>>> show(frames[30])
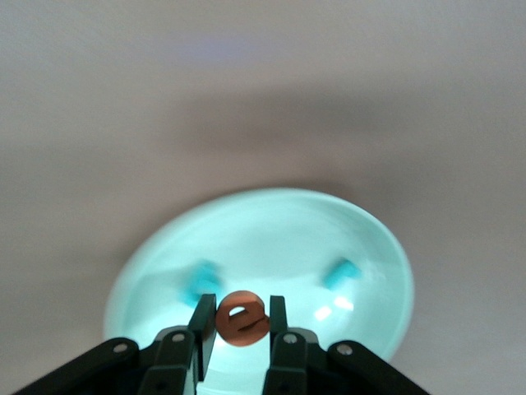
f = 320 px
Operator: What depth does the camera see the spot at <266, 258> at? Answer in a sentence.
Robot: It's about 21.3 centimeters away.
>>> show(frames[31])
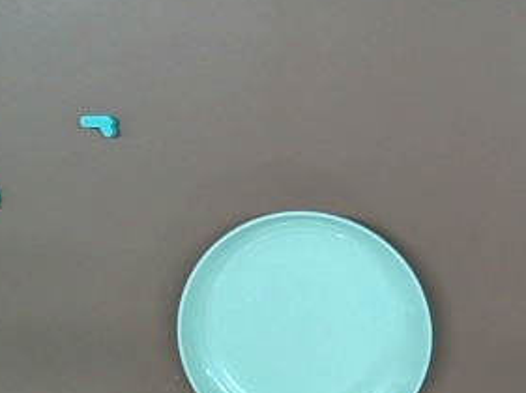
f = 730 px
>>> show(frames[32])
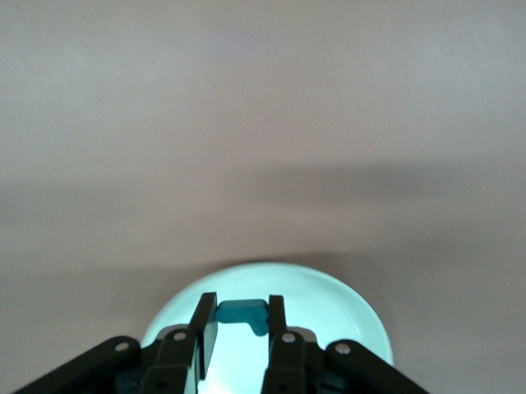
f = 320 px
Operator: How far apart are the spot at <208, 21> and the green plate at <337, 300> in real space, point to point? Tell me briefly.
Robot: About 22.5 centimeters.
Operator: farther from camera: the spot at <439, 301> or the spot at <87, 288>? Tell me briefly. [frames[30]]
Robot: Probably the spot at <439, 301>.
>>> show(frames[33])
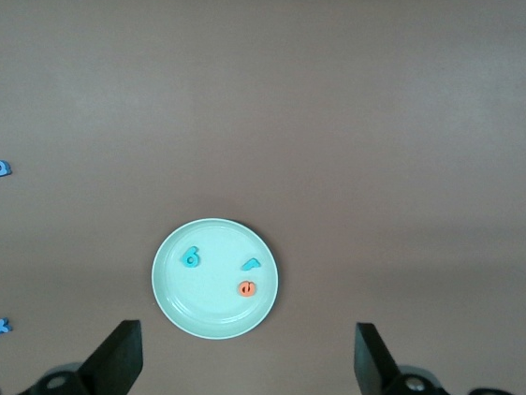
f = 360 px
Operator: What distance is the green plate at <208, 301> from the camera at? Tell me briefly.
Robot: Looks like 59.5 centimeters.
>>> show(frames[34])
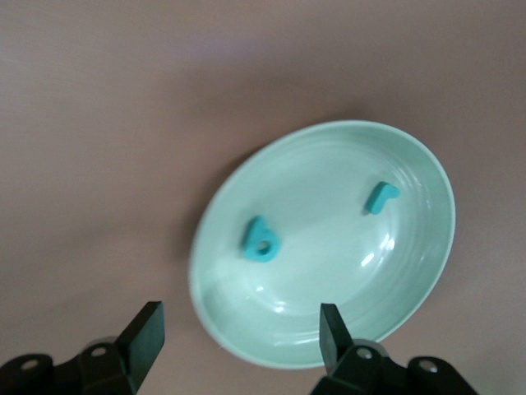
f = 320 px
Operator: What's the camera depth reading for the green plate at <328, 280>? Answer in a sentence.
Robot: The depth is 25.9 centimeters.
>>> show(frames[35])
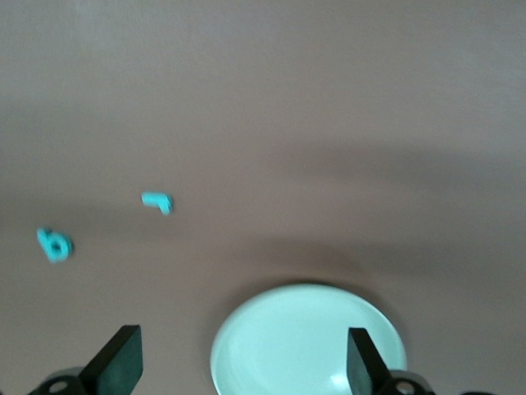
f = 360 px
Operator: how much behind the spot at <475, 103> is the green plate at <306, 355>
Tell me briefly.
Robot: Estimated 7.8 centimeters.
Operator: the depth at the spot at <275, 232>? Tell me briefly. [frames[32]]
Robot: Estimated at 24.6 centimeters.
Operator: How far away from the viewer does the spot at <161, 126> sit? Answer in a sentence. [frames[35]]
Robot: I'd estimate 32.8 centimeters.
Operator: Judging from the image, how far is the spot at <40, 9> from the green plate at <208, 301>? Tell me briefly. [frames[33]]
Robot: ~51.7 centimeters
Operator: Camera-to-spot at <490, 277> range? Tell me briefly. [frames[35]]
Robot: 35.5 centimeters or so.
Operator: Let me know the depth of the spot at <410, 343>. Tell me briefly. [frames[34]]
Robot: Maybe 31.7 centimeters.
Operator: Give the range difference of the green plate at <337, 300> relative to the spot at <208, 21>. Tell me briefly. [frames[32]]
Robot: By about 4.0 centimeters.
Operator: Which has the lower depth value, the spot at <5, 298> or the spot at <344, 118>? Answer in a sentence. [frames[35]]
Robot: I'd say the spot at <344, 118>.
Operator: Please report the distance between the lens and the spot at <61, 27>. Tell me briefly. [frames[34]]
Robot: Somewhere near 16.3 centimeters.
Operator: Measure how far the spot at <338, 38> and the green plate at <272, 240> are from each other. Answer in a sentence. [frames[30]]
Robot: The distance is about 12.5 centimeters.
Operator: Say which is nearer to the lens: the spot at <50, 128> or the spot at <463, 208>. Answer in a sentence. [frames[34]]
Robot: The spot at <50, 128> is closest.
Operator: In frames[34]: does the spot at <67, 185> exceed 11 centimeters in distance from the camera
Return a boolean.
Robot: True
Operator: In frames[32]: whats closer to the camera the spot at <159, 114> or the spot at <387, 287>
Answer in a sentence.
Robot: The spot at <159, 114> is nearer the lens.
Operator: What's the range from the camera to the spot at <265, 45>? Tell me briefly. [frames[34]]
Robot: Approximately 18.8 centimeters.
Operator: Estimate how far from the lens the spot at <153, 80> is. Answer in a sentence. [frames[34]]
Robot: I'd say 18.2 centimeters.
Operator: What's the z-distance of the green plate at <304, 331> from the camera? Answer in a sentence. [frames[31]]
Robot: Its depth is about 57.9 centimeters.
